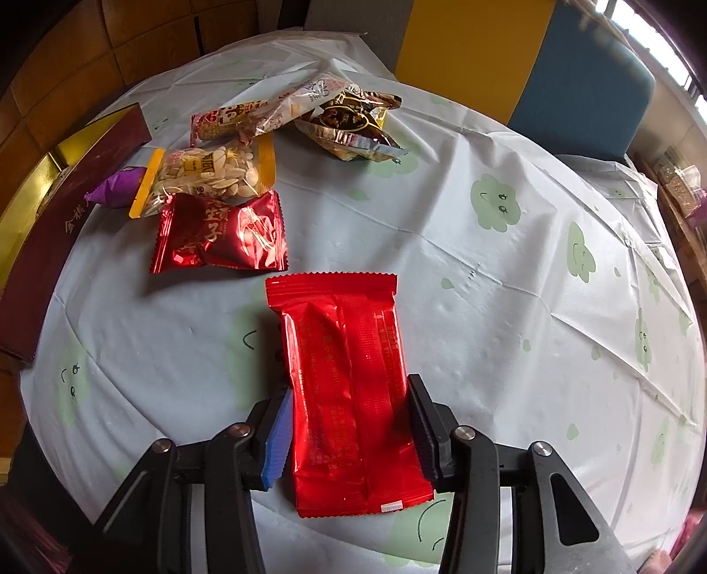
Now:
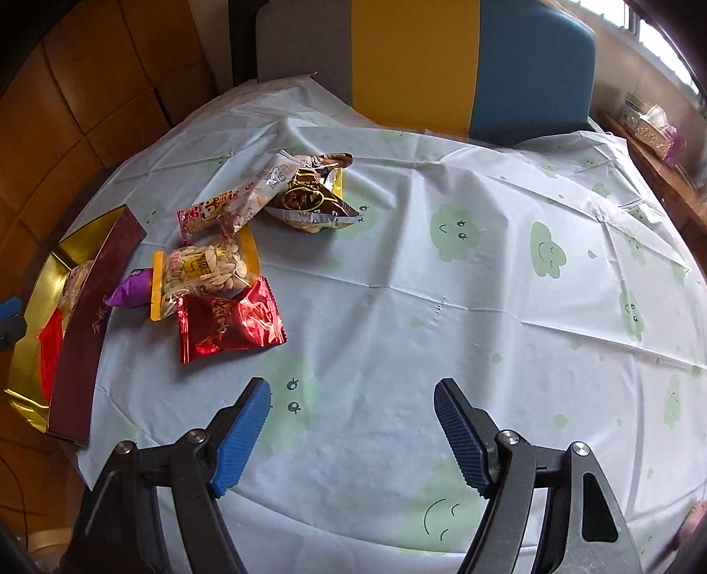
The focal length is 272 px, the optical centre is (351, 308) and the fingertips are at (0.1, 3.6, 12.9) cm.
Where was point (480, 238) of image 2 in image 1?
[519, 217]
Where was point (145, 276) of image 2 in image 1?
[137, 172]
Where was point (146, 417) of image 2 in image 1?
[95, 336]
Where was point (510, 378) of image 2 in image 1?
[534, 373]
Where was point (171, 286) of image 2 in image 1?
[163, 183]
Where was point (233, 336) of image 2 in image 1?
[222, 249]
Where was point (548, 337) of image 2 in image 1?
[573, 339]
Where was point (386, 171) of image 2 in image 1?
[432, 127]
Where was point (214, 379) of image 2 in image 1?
[185, 300]
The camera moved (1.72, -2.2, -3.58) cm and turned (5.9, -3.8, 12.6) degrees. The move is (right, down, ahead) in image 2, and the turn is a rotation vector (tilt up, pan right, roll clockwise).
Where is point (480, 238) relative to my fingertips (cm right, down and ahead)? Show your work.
In image 1: (519, 217)
Lens distortion: too large to triangulate
Depth by eye ≈ 21.2 cm
Right of the camera ≈ 11.1 cm
Down from the camera ≈ -6.1 cm
Offset = (right, down, depth) − fingertips = (11.1, -6.1, 21.2) − (0.1, 3.6, 12.9) = (11.0, -9.7, 8.3) cm
Would the fingertips close on that exact spot? no
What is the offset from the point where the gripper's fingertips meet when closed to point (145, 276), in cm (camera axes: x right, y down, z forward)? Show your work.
In image 1: (137, 172)
Lens distortion: too large to triangulate
Depth by eye ≈ 19.4 cm
Right of the camera ≈ -18.8 cm
Down from the camera ≈ -2.9 cm
Offset = (right, down, depth) − fingertips = (-18.8, -2.9, 19.4) − (0.1, 3.6, 12.9) = (-18.9, -6.5, 6.5) cm
Would the fingertips close on that exact spot? no
